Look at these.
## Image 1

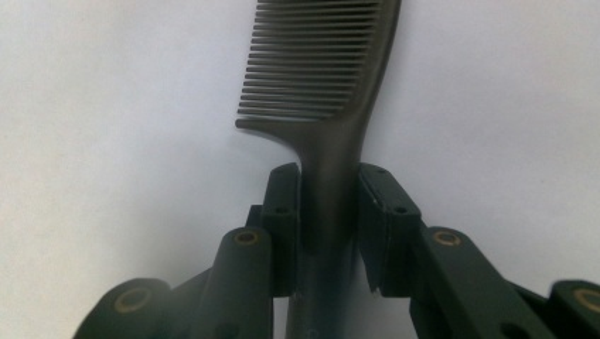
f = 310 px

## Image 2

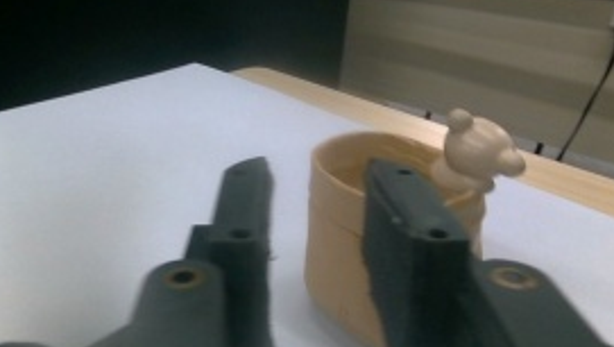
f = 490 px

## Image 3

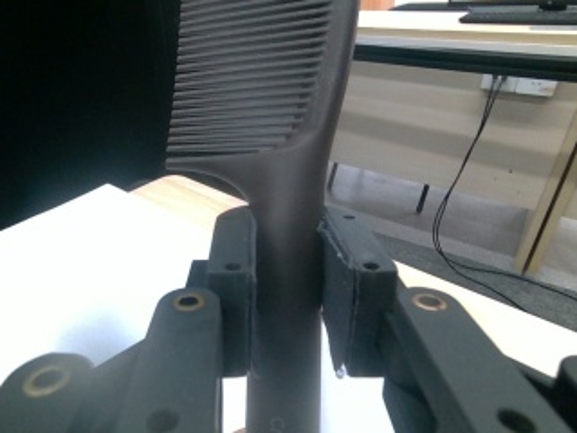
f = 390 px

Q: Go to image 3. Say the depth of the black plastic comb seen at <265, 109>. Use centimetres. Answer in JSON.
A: {"value_cm": 9.7}
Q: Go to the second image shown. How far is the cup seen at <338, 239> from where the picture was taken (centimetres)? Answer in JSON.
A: {"value_cm": 21.3}
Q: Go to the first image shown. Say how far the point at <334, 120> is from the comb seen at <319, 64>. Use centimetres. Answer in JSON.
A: {"value_cm": 1.8}
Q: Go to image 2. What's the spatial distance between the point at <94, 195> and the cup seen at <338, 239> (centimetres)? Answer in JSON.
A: {"value_cm": 20.5}
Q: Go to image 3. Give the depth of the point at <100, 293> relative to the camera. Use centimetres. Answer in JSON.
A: {"value_cm": 31.9}
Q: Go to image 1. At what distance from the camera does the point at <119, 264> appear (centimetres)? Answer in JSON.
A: {"value_cm": 11.8}
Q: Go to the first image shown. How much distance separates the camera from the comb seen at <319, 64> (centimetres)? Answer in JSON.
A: {"value_cm": 9.0}
